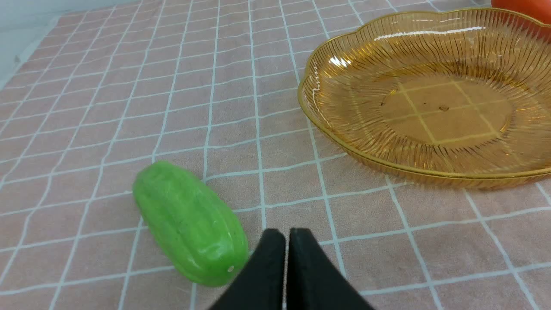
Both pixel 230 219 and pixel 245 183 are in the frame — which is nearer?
pixel 230 219

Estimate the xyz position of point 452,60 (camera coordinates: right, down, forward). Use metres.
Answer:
(0.170, -0.091, 0.376)

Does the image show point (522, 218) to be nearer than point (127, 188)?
Yes

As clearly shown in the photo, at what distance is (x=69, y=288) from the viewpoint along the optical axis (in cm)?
25.9

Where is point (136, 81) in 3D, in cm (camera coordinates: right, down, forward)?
(-16.4, -8.6, 46.3)

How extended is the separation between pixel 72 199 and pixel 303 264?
291 mm

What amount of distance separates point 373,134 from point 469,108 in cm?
8.7

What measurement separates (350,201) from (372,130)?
78mm

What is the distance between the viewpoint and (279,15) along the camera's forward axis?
547mm

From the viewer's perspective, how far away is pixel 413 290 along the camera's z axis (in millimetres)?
212

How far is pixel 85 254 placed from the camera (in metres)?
0.279

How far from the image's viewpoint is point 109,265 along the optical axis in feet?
0.880

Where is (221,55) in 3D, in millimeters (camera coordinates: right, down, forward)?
(-66, -123, 482)

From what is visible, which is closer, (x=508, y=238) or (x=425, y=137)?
(x=508, y=238)

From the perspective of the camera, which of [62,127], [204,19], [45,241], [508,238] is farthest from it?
[204,19]

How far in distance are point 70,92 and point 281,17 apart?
0.944ft

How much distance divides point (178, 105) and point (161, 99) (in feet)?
0.091

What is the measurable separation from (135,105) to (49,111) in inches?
4.01

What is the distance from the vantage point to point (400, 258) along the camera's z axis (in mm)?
228

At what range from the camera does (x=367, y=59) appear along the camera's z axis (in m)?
0.384

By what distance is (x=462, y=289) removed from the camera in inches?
8.21

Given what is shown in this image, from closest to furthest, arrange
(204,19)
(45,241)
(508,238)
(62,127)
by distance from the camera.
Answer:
(508,238)
(45,241)
(62,127)
(204,19)

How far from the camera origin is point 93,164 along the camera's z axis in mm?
357
